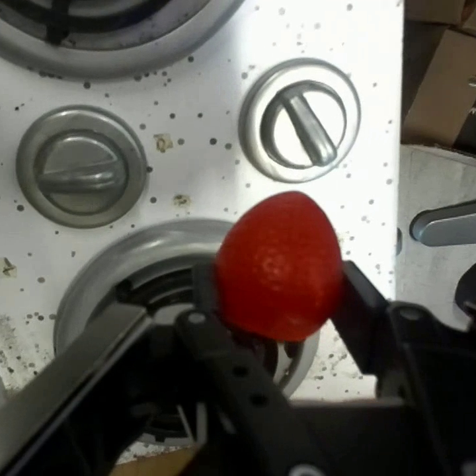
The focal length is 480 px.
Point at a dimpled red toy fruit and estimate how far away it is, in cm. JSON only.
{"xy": [279, 255], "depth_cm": 15.1}
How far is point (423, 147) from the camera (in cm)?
72.9
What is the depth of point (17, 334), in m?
0.239
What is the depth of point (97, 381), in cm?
9.9
